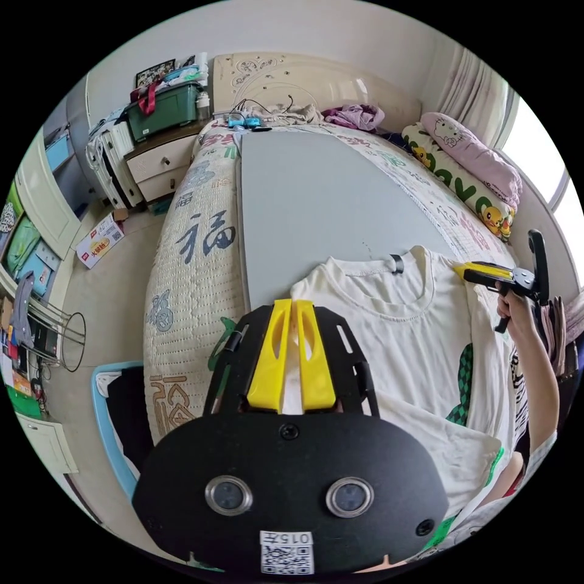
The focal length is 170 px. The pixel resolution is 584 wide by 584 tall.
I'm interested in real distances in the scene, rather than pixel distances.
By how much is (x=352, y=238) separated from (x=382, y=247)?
0.057 meters

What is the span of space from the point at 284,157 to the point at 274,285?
0.445 metres

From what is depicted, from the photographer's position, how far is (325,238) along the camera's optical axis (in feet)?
0.855

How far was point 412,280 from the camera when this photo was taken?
0.244 meters

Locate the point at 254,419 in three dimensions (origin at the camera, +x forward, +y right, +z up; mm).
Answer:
(49, -14, -42)

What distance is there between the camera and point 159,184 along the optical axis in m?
0.775

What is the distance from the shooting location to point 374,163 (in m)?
0.500

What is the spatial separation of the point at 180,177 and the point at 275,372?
52.55 inches

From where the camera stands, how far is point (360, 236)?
0.273m

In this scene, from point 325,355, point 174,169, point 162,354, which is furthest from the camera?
point 174,169

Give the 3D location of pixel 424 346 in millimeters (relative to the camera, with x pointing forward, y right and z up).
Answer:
(195, 185, -69)

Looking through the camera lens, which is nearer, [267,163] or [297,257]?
[297,257]

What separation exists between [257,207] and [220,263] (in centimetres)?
12.5

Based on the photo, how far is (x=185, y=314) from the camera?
207 mm

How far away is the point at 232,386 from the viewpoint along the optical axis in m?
0.064

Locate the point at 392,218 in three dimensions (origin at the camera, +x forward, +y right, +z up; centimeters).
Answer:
(31.9, 21.8, 17.6)

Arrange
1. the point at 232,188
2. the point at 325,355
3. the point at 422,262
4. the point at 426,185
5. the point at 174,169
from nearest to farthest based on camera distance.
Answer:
1. the point at 325,355
2. the point at 422,262
3. the point at 232,188
4. the point at 426,185
5. the point at 174,169

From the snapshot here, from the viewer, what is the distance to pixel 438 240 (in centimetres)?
31.8

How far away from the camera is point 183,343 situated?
0.191 metres

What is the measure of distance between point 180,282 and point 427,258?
0.435 m

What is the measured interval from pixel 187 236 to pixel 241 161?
0.295 metres

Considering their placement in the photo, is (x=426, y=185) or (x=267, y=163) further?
(x=426, y=185)

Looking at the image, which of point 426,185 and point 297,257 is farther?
point 426,185
